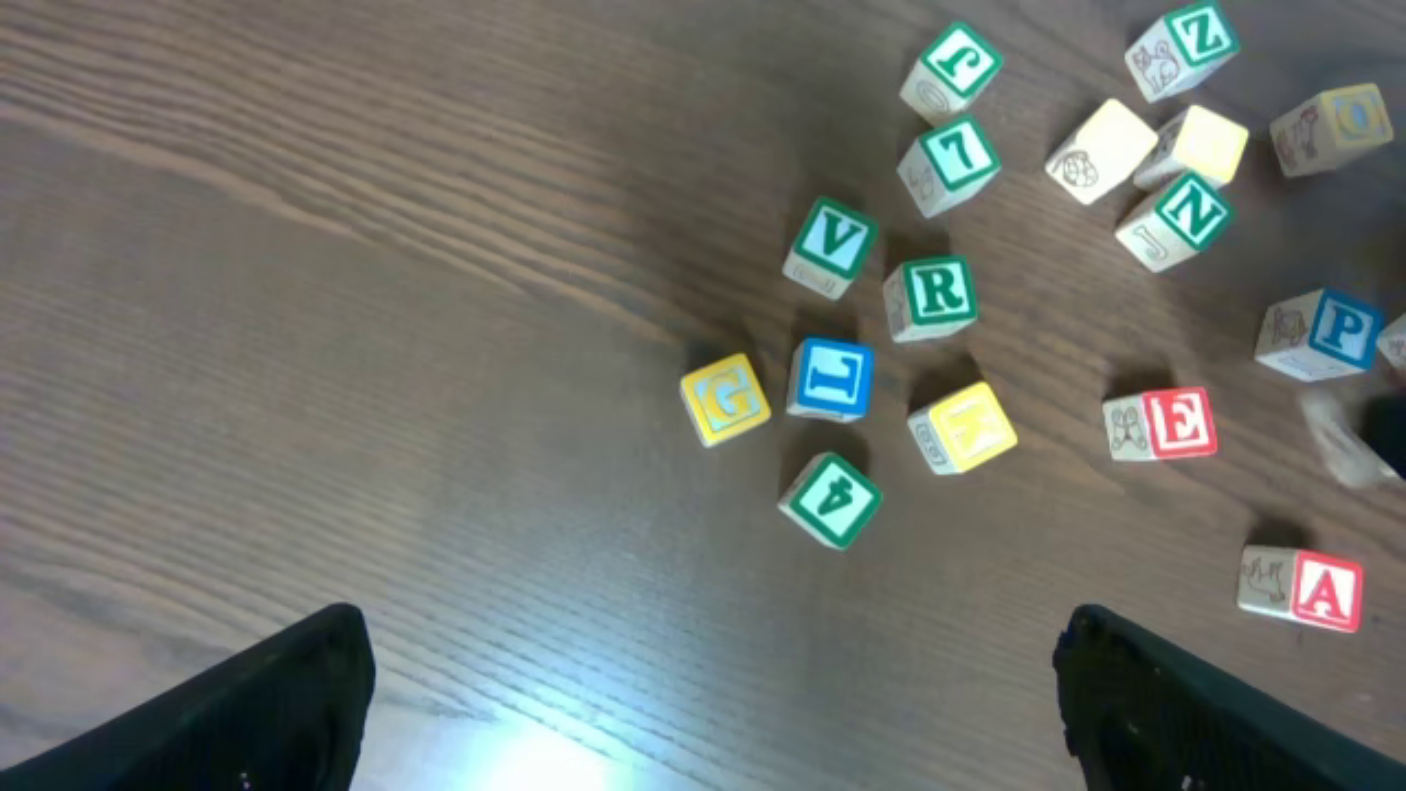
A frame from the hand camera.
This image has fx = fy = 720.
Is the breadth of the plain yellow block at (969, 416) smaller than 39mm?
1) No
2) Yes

2

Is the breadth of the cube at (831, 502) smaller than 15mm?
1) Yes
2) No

2

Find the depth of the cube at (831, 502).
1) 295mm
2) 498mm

1

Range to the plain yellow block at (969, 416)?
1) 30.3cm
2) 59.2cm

1

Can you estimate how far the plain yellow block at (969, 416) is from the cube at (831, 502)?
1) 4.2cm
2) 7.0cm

2

